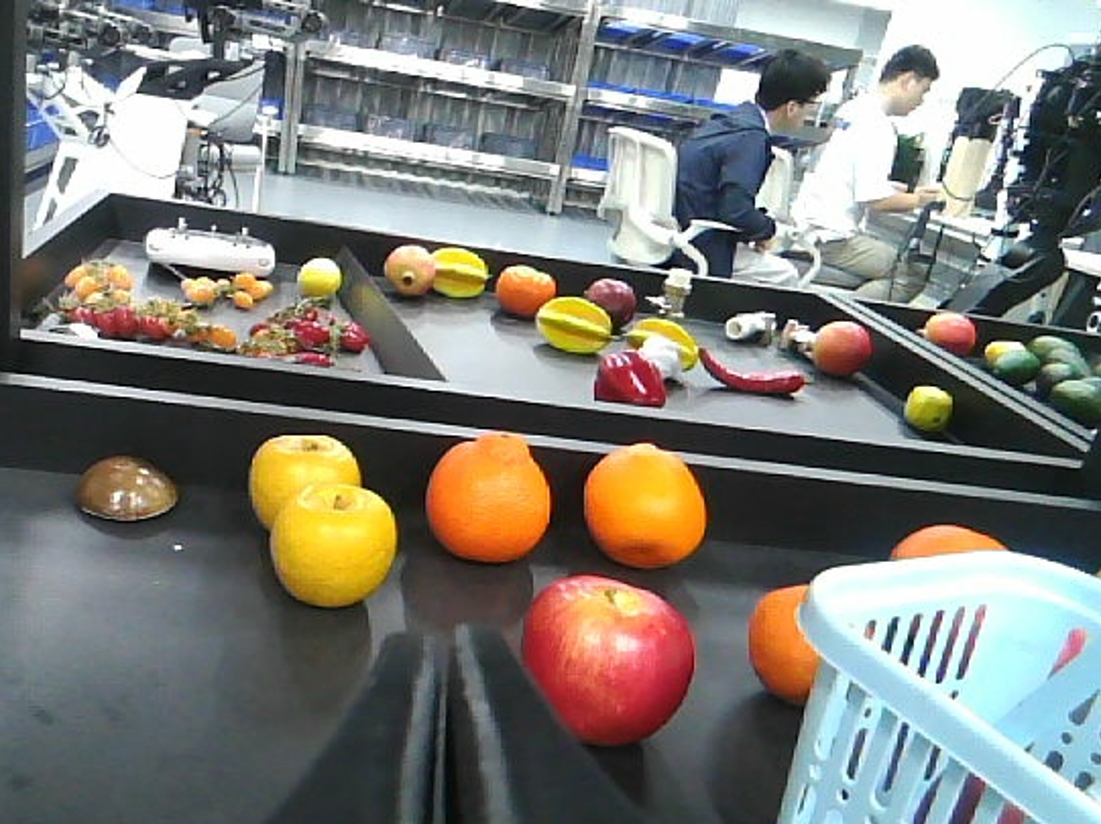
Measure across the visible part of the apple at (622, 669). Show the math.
Real span ~ 9.6 cm
Edge pixels: (562, 578), (660, 726)
Span in the image = sqrt((660 - 562)**2 + (726 - 578)**2) = 178 px
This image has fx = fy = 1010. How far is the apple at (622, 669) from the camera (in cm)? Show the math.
Distance = focal length * real span / span in the image = 1010 * 9.6 / 178 = 54.5 cm
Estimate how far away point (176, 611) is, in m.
0.630
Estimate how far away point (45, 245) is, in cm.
117.2
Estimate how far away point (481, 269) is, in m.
1.532
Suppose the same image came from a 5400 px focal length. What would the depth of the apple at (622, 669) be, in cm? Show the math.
Distance = focal length * real span / span in the image = 5400 * 9.6 / 178 = 291.2 cm
